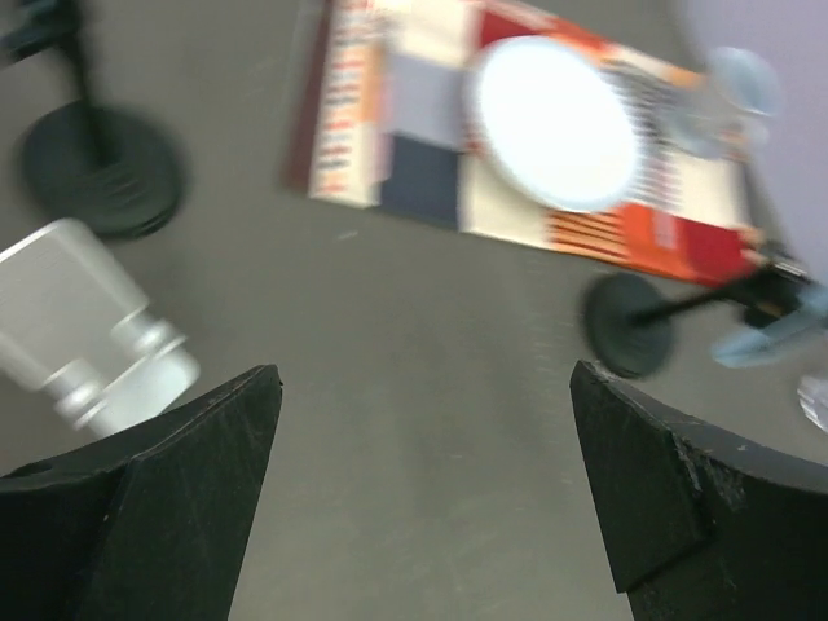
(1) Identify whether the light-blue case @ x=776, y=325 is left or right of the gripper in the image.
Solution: right
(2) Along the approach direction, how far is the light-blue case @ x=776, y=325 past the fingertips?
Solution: about 139 mm
